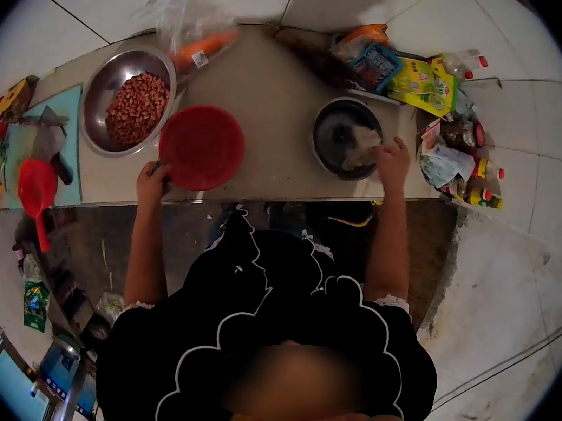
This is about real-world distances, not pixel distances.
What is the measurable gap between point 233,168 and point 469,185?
0.761m

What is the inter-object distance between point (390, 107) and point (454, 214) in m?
0.434

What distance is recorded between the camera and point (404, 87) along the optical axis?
46.8 cm

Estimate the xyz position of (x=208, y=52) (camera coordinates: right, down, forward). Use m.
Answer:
(-0.165, -0.373, 0.386)

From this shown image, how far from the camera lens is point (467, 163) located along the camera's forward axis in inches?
18.65

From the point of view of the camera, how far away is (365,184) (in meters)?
0.592

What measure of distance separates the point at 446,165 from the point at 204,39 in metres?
0.734

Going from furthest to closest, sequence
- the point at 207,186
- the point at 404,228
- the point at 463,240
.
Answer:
1. the point at 463,240
2. the point at 207,186
3. the point at 404,228

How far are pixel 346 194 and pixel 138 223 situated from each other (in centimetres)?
51.7

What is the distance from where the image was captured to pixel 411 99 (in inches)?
18.56

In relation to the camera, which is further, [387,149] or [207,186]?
[207,186]

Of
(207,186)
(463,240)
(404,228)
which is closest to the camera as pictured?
(404,228)

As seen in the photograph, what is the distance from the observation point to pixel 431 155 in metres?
0.543

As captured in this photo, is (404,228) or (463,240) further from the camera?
(463,240)

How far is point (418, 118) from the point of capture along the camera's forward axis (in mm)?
568

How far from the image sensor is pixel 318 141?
0.538 m

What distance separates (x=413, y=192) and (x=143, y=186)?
2.655 ft

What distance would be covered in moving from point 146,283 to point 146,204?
0.155 metres

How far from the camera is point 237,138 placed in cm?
41.4

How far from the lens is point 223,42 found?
381mm

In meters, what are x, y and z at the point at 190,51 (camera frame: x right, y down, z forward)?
(-0.196, -0.354, 0.351)

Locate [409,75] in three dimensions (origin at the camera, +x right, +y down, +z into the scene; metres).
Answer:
(0.375, -0.384, 0.449)
